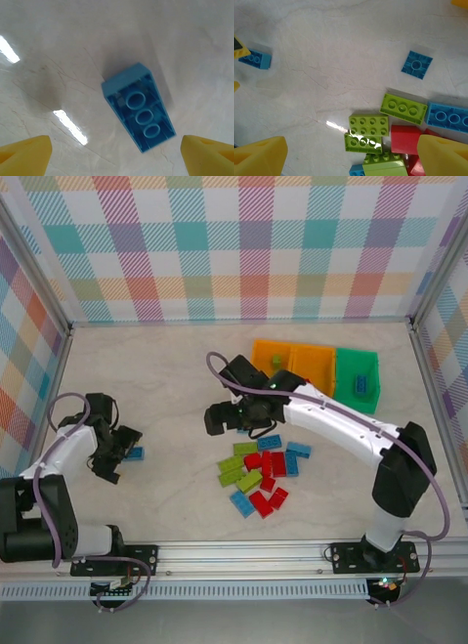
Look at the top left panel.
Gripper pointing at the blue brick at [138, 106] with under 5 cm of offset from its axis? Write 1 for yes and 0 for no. 1
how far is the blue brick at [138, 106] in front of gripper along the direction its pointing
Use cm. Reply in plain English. The forward distance from the fingertips along the gripper's axis to the blue brick at [138, 106] is 1.3 cm.
